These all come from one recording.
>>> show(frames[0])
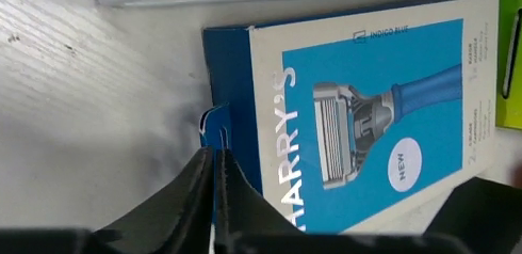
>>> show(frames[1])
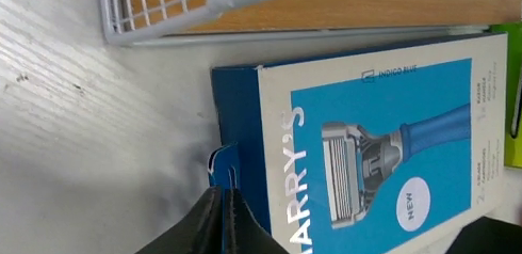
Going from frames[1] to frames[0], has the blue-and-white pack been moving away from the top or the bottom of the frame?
The bottom

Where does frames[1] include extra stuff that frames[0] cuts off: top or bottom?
Top

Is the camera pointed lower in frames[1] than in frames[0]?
No

